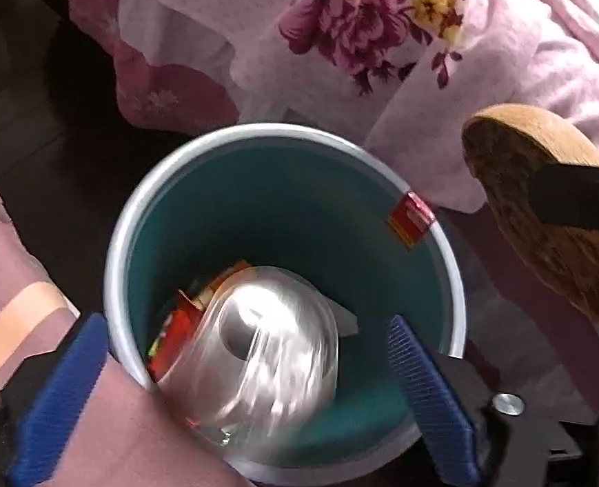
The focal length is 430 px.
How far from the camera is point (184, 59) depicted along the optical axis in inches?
17.06

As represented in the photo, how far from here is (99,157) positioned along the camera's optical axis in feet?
2.434

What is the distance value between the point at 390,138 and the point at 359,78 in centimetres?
5.4

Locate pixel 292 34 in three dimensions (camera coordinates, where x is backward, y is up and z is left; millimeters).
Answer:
(-294, 157, 2)

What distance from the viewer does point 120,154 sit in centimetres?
75.7

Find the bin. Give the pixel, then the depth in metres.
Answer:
[456,284], 0.289 metres

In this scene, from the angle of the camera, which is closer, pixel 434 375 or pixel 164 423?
pixel 434 375

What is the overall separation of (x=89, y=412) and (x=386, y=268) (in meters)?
0.263

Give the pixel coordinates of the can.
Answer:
(256, 360)

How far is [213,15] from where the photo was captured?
353mm

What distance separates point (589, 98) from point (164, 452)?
345 mm

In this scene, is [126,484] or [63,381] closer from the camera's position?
[63,381]

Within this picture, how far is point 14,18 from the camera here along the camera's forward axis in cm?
78.3

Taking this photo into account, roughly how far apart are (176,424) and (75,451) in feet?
0.140

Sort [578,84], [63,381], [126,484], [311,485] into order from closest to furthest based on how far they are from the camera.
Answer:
[63,381] → [126,484] → [311,485] → [578,84]

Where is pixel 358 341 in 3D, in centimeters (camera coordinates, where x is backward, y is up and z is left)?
(-39.7, -9.3, -5.8)

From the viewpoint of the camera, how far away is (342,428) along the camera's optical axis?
0.936 feet

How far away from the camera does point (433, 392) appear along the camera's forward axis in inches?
3.57

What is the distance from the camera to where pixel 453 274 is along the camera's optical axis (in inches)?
11.51
